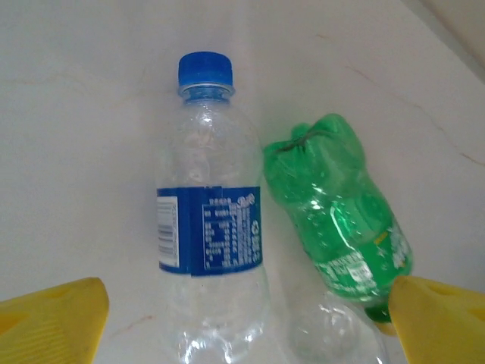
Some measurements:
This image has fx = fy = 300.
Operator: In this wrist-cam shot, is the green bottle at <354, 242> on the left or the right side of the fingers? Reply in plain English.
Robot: Compared with the jaws, the green bottle at <354, 242> is off to the right.
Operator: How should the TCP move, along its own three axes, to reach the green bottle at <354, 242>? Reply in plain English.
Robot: In gripper coordinates, the offset from the fingertips to the green bottle at <354, 242> is 6.0 centimetres right, 3.0 centimetres down and 6.6 centimetres forward.
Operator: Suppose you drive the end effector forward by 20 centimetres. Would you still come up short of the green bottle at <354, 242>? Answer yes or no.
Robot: No.
